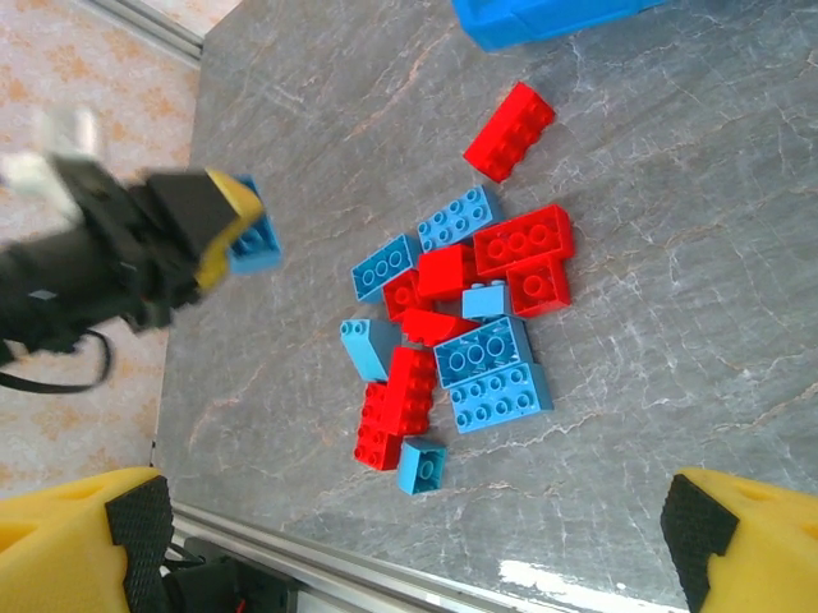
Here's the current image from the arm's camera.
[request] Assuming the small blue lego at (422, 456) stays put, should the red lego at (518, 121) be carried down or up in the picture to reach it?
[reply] down
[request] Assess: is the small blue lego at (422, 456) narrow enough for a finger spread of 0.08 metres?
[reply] Yes
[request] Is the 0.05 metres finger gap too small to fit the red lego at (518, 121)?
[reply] No
